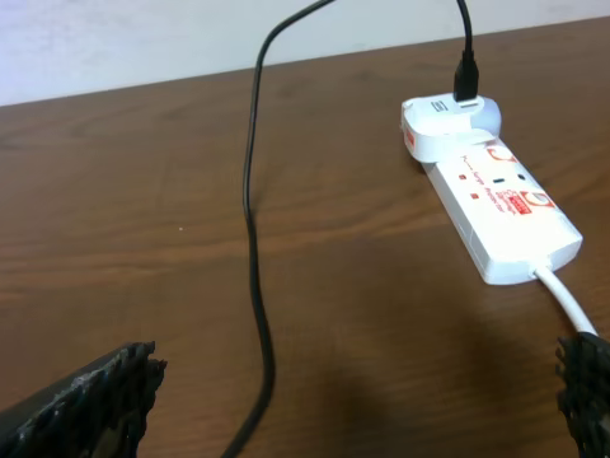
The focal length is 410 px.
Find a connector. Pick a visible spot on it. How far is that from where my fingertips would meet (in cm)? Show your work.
Where the fingertips would meet: pixel (347, 378), depth ≈ 9.5 cm
Connector: pixel (467, 78), depth ≈ 29.7 cm
Ahead = object depth − fingertip depth = 29.7 − 9.5 = 20.2 cm
Right of the fingertips ≈ 8.6 cm
Down from the fingertips ≈ -14.2 cm
Straight-line distance = √(ahead² + right² + down²) = √(20.2² + 8.6² + (-14.2)²) = 26.1 cm
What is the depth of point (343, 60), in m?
0.534
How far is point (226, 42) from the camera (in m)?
0.521
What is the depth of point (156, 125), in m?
0.452
